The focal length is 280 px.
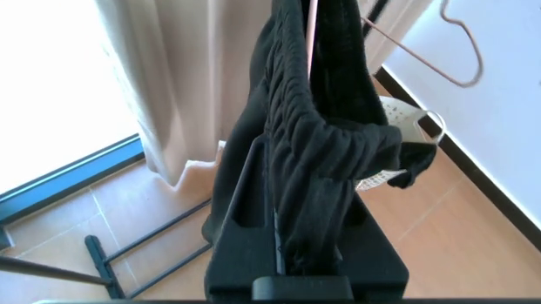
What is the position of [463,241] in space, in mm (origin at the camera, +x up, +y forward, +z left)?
(-458, 1450, -981)

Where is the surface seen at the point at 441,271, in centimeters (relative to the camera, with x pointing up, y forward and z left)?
(-57.1, 135.5, -81.4)

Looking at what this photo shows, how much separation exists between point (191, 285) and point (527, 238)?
5.651 ft

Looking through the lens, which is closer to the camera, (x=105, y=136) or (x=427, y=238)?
(x=105, y=136)

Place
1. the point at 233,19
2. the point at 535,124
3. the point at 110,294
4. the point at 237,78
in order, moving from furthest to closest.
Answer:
the point at 535,124 > the point at 110,294 > the point at 237,78 > the point at 233,19

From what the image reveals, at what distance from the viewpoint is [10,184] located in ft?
3.455

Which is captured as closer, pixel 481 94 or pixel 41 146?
pixel 41 146

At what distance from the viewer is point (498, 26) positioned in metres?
1.262

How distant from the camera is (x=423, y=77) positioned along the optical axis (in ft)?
5.389

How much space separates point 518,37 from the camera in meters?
1.219

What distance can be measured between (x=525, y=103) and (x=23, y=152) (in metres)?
2.027

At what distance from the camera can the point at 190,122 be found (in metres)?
0.956

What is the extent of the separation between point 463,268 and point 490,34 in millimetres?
1104

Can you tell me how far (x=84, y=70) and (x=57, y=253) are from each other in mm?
731

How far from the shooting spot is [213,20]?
1.961ft

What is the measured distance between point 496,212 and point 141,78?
1.868 metres

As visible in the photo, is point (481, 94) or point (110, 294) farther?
point (481, 94)

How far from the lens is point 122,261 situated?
1.085 m

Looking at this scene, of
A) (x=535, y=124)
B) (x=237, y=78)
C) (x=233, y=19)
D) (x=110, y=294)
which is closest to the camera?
(x=233, y=19)

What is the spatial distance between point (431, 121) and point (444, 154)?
214 millimetres

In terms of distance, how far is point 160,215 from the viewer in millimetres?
1192

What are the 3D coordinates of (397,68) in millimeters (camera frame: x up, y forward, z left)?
(517, 1769, -785)

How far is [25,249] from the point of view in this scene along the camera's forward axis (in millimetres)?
1046
